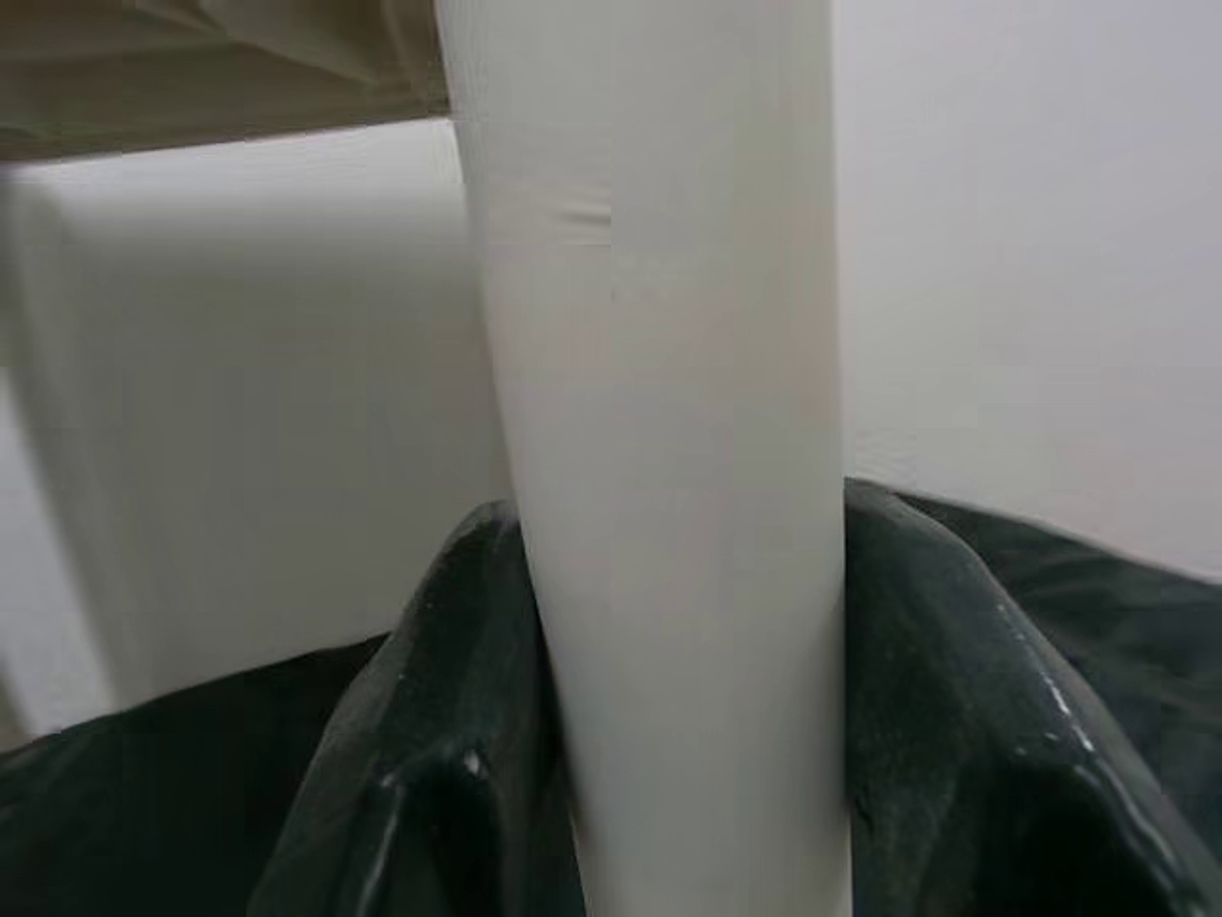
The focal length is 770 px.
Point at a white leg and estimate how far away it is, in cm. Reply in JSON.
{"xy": [646, 138], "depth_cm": 5.8}
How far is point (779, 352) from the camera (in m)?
0.064
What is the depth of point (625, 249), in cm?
6.0
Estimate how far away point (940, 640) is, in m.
0.064
